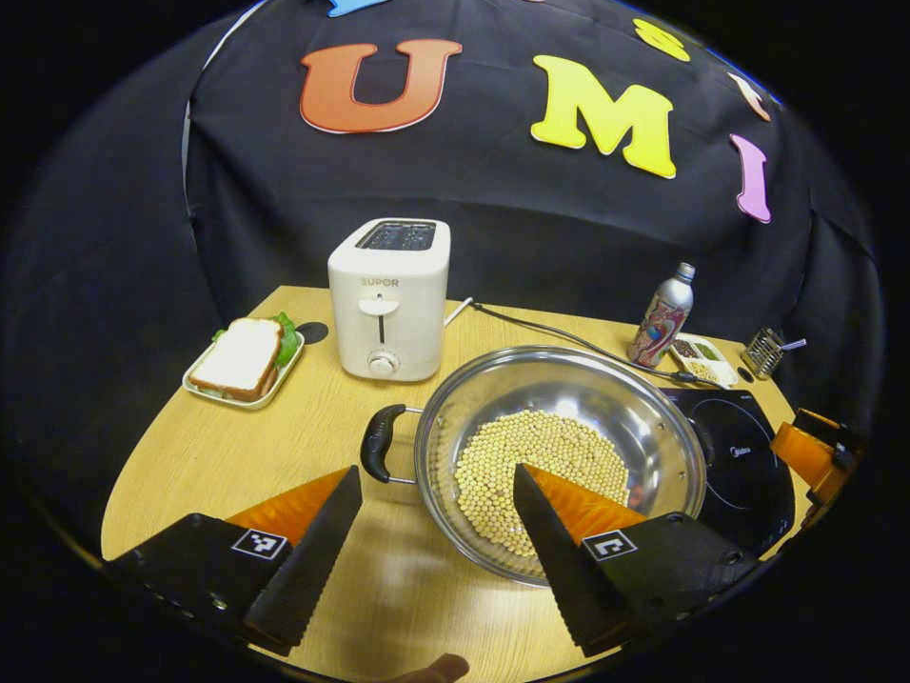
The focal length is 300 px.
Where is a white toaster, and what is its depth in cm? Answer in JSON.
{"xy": [389, 300], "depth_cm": 26.9}
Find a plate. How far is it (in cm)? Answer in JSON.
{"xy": [248, 405], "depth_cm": 26.0}
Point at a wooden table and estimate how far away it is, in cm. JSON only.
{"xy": [239, 450], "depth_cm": 23.2}
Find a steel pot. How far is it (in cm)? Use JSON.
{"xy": [564, 383], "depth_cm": 30.0}
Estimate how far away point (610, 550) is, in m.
0.062
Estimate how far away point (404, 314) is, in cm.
28.0
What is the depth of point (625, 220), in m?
0.497
